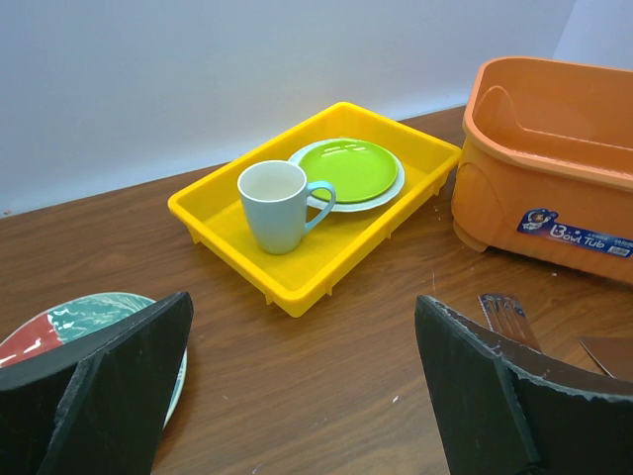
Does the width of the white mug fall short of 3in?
no

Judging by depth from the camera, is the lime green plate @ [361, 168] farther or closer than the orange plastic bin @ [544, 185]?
farther

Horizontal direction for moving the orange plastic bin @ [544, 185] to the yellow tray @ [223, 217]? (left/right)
left

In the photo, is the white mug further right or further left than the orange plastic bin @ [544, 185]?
left

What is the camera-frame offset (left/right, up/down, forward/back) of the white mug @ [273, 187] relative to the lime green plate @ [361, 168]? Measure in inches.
left: 4.8, down: 1.6 and back: 3.7

